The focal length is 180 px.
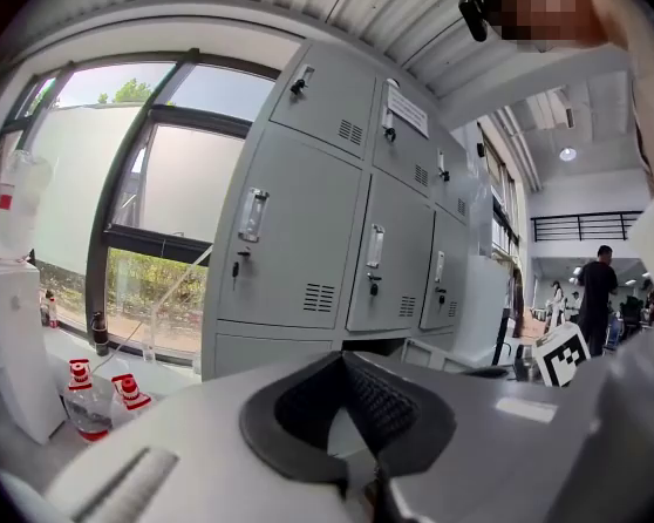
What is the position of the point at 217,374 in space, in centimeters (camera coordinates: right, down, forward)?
(-23.9, 23.8, 31.0)

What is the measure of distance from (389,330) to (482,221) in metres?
0.90

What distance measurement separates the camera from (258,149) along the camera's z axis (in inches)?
13.41

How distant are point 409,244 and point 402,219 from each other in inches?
3.09

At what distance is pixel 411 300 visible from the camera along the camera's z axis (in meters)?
0.51

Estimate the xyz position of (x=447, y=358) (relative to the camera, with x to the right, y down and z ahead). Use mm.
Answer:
(328, 268, 385)

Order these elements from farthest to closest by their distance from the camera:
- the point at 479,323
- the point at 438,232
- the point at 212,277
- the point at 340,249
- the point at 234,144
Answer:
1. the point at 234,144
2. the point at 479,323
3. the point at 438,232
4. the point at 340,249
5. the point at 212,277

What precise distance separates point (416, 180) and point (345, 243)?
1.189 feet

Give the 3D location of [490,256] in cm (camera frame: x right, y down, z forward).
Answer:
(103.7, -4.3, 86.4)

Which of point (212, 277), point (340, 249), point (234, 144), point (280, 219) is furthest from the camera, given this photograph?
point (234, 144)

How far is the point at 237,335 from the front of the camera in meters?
0.33

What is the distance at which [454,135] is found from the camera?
147.0 cm

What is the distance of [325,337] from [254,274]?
0.22 m

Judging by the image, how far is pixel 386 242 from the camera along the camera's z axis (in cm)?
46.5

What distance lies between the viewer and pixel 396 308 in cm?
48.4

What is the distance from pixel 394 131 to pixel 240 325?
0.66 meters

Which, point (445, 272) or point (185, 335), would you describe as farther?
point (185, 335)

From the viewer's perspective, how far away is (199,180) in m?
0.93

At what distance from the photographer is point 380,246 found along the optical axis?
447mm

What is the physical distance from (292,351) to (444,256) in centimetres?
60.0

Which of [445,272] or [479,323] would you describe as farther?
[479,323]

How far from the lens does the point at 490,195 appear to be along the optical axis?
89.2cm

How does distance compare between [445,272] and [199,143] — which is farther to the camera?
[199,143]
